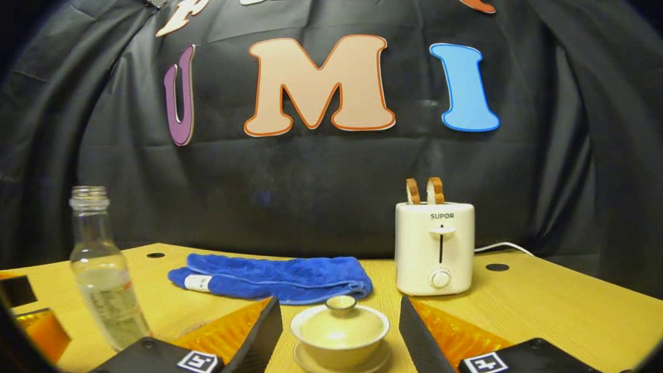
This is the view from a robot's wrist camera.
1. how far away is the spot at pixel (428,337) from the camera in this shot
3.5 inches
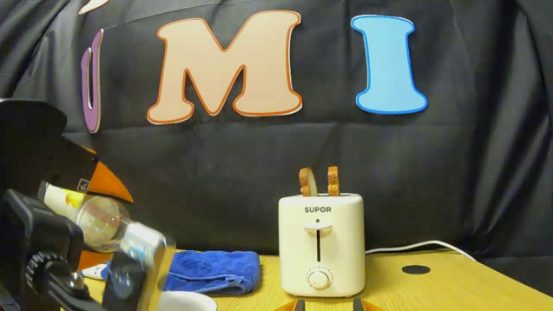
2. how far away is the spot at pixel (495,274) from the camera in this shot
13.2 inches
